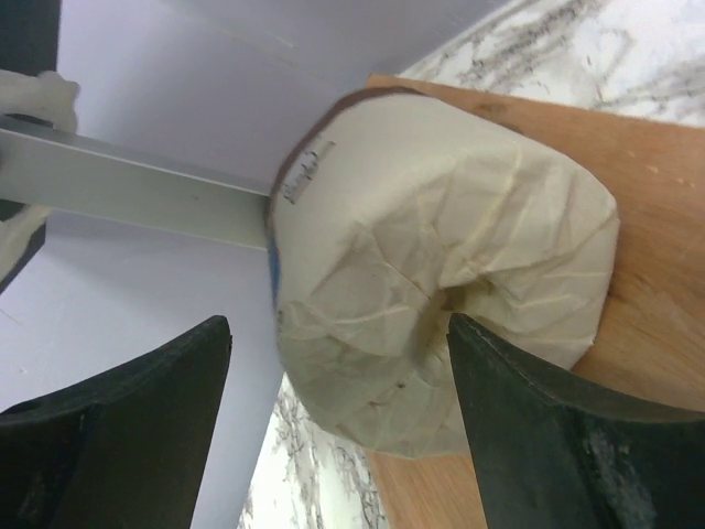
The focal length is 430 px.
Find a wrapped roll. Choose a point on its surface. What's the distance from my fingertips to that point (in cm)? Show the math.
Where the fingertips would meet: at (337, 324), depth ≈ 14.9 cm
Wrapped roll: at (441, 276), depth ≈ 12.6 cm
Forward = object depth - fingertip depth = 12.6 - 14.9 = -2.3 cm
Right of the fingertips ≈ 3.1 cm
Down from the fingertips ≈ -1.7 cm
Distance = √(forward² + right² + down²) = √((-2.3)² + 3.1² + (-1.7)²) = 4.2 cm
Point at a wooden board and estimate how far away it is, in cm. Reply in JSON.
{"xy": [650, 220], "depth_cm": 14.6}
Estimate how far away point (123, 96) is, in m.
0.434
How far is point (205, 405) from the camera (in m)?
0.123
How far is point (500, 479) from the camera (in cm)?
9.7
